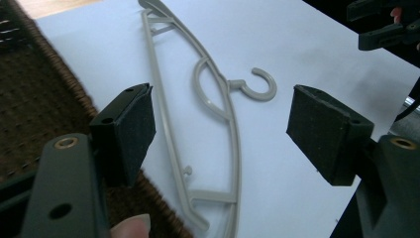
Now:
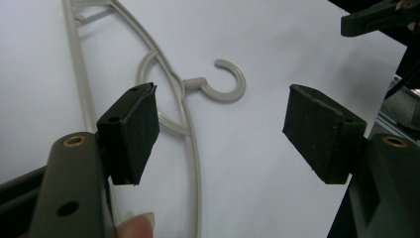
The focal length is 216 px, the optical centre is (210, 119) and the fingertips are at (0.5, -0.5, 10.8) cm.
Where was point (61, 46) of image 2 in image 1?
[140, 48]
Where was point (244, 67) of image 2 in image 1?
[275, 76]
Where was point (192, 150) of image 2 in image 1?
[234, 131]
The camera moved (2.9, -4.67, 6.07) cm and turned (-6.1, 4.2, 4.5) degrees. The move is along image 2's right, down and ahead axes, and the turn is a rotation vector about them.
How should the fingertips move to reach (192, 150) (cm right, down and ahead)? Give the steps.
Same point in image 1: (234, 131)
Lens distortion: small
Without the rotation = (234, 131) rotated by (6.1, -4.2, -4.5) degrees = (218, 107)
Disparity in y = 107 - 150 = -43 px
Pixels from centre = 107 - 119 = -12 px
Depth = (focal length · move down - pixels from centre · move ahead) / disparity = (216 · (-4.67) - (-12) · 6.07) / (-43) = (-1008.72 - (-72.84)) / (-43) = -935.88 / (-43) = 21.8 cm
Right of the camera = (x - centre x) · depth / focal length = (192 - 210) · 21.8 / 216 = -1.8 cm
Down from the camera = (y - centre y) · depth / focal length = (150 - 119) · 21.8 / 216 = 3.1 cm
From the fingertips = (right, down, depth) - fingertips = (-1.8, 3.1, 21.8) - (0.5, -0.5, 10.8) = (-2.3, 3.6, 11.0) cm
Would the fingertips close on that exact spot? no
